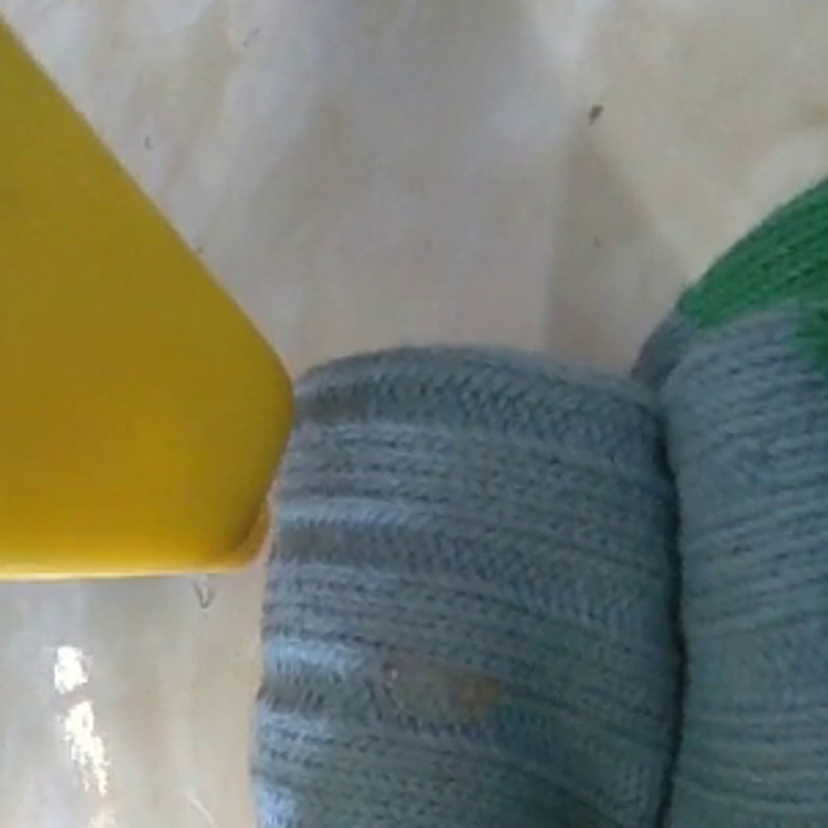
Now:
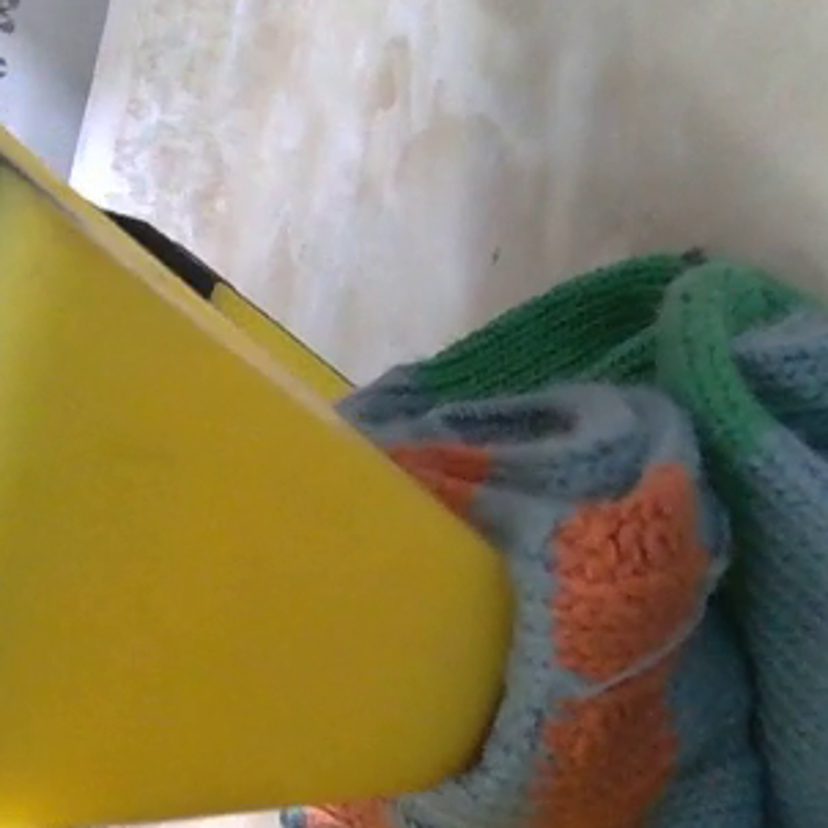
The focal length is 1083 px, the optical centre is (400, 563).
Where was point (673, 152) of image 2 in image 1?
out of view
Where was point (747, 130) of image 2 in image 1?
out of view
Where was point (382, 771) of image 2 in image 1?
moved
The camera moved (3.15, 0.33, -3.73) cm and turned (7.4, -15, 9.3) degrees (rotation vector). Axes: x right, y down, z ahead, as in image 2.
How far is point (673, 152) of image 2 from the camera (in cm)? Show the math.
Match in image 1: out of view, so can't triangulate
Estimated depth ≈ 12.1 cm
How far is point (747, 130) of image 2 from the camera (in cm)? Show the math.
Match in image 1: out of view, so can't triangulate
Estimated depth ≈ 11.0 cm
